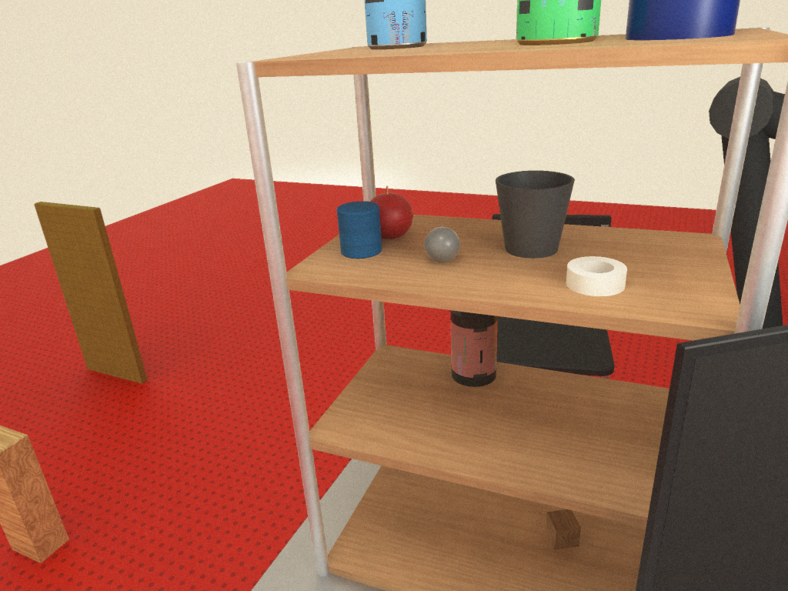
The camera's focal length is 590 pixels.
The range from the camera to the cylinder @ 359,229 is 668 mm.
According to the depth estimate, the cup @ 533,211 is 623 mm from the camera.
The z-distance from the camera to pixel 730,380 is 400 mm.
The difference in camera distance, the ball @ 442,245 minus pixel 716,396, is 230 mm.
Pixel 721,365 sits 392 mm from the camera.
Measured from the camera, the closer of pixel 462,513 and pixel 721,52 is pixel 721,52.
